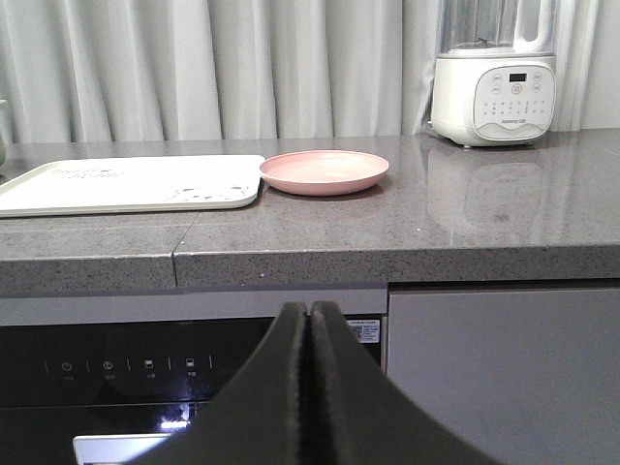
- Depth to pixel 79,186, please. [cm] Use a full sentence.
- The distance between the lens and pixel 79,186 is 73.8 cm.
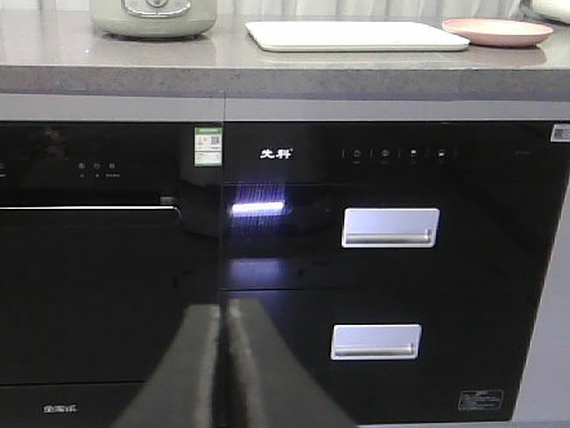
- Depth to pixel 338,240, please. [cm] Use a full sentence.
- The distance between the lens and pixel 338,240 is 109.8 cm.
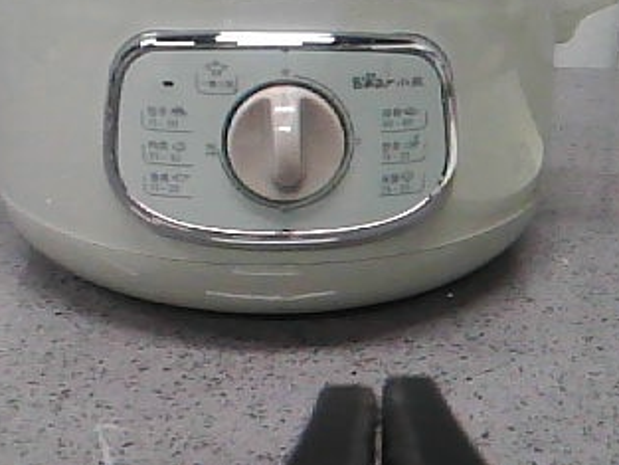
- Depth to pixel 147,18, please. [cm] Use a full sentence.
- The distance between the lens and pixel 147,18 is 32.2 cm.
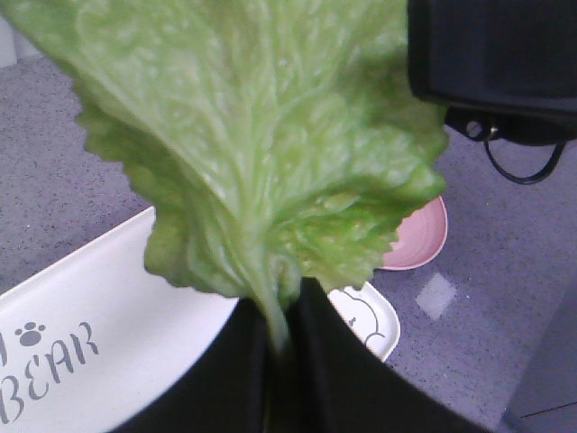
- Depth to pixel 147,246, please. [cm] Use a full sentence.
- The distance between the lens and pixel 147,246 is 11.9 cm.
